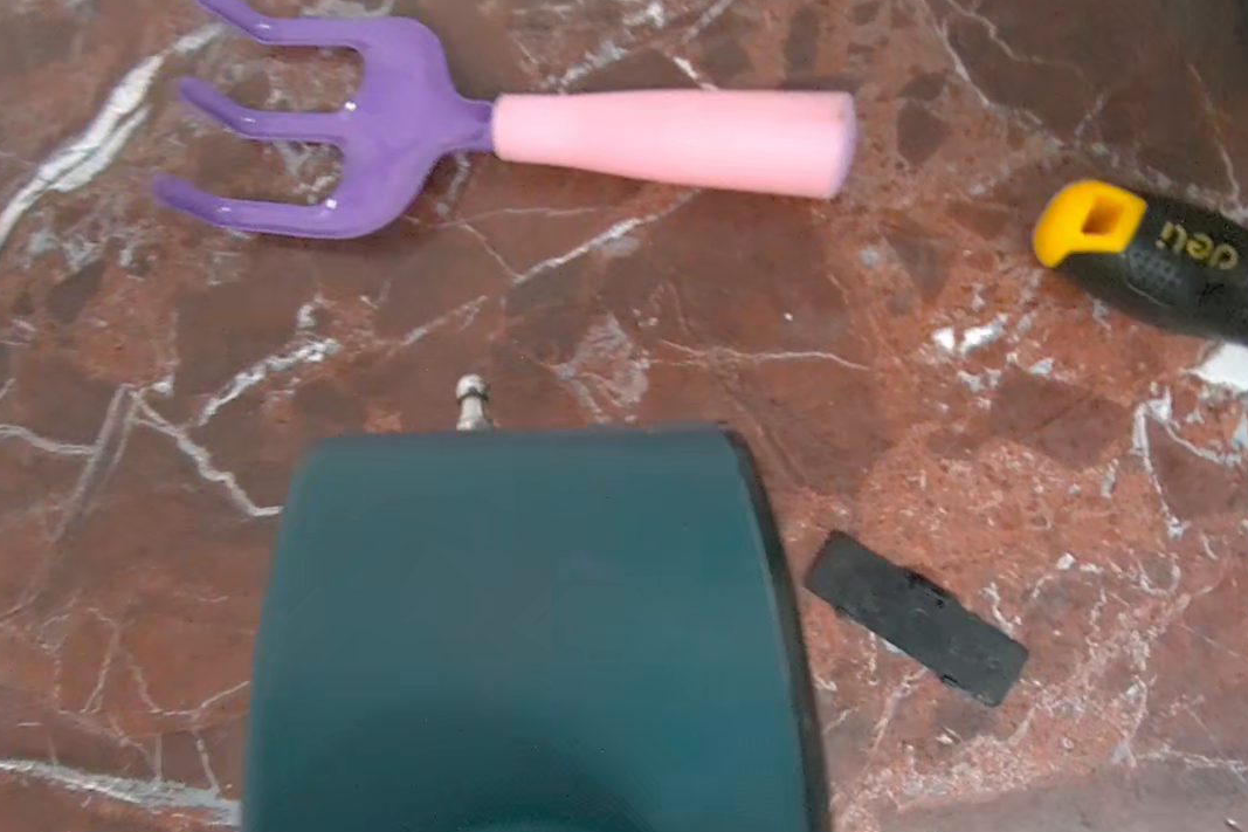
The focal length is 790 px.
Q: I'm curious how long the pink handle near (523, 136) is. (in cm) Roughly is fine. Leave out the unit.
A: 10
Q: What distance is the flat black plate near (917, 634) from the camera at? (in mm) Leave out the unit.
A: 214
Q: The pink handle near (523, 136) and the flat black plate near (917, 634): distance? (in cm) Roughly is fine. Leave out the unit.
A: 17
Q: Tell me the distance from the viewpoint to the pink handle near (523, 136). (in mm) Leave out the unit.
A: 234
